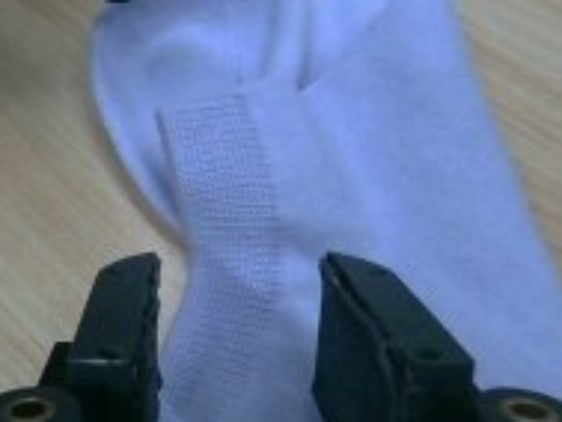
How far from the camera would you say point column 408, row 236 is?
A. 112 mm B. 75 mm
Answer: A.
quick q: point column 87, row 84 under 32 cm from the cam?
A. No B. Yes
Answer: B.
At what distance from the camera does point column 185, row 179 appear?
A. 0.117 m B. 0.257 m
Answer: A.
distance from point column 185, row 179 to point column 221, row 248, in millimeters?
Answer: 20 mm
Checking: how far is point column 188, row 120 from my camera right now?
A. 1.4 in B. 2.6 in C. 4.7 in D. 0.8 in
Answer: C.
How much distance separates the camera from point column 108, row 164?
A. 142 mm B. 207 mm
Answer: A.
